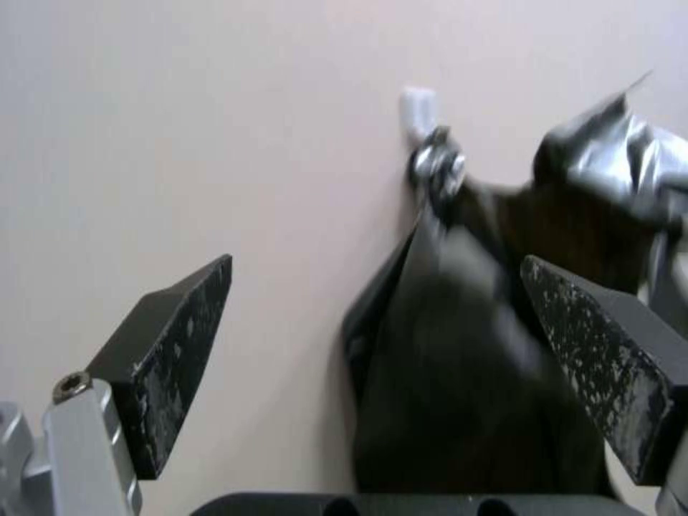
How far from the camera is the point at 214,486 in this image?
1.004ft

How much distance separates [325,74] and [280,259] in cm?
15.4

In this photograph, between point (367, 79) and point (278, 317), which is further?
point (367, 79)

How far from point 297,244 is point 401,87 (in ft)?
0.618

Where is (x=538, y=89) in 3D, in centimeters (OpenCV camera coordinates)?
(27.9, -18.0, 49.1)

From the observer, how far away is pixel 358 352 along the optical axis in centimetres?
33.3

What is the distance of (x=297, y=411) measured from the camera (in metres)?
0.336

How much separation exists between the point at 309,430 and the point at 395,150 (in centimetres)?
24.1

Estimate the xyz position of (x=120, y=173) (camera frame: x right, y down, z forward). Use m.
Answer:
(-0.184, -0.053, 0.289)

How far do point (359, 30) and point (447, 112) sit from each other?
5.10 inches

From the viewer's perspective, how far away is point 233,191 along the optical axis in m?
0.324

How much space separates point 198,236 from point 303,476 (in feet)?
0.645

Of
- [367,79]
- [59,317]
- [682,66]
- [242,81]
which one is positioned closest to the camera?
[59,317]

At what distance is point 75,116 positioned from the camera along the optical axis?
279mm

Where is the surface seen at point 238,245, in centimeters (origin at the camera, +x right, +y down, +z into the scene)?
(-9.5, -0.9, 32.3)

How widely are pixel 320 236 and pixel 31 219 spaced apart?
0.233 m

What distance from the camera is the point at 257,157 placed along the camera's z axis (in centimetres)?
33.4

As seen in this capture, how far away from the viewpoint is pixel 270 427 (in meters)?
0.326

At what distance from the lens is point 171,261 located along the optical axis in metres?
0.300

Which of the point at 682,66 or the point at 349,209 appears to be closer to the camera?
the point at 349,209

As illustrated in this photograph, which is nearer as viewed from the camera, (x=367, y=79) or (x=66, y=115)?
(x=66, y=115)

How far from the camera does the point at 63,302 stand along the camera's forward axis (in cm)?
27.0

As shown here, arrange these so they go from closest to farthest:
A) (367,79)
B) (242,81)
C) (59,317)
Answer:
1. (59,317)
2. (242,81)
3. (367,79)
